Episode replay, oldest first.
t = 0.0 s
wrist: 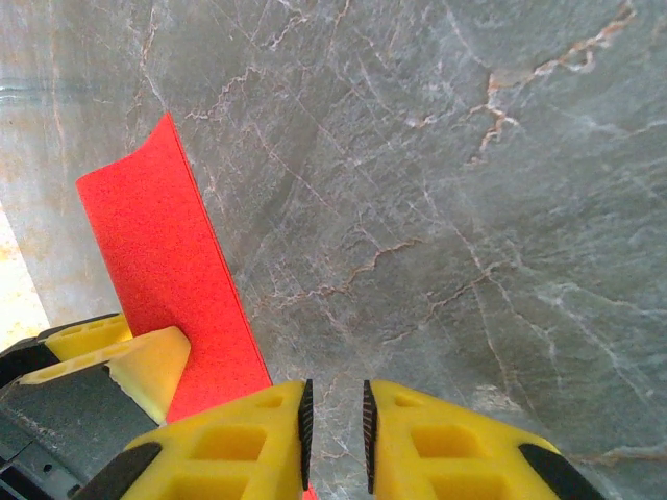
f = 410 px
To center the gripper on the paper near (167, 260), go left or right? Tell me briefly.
Left for the paper near (167, 260).
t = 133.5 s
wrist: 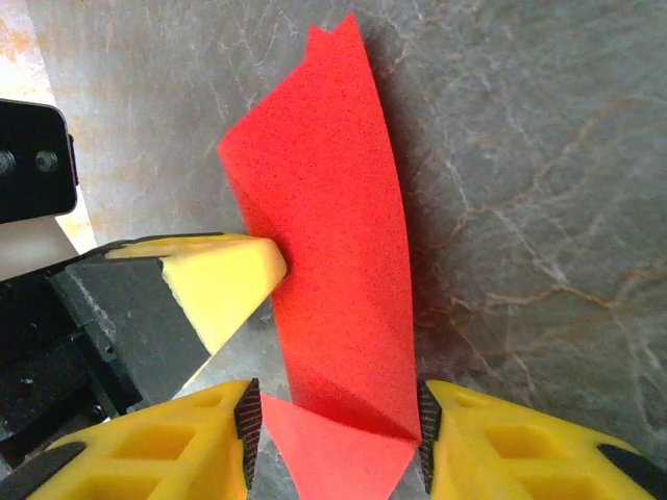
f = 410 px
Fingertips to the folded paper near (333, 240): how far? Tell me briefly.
4.6 cm away.
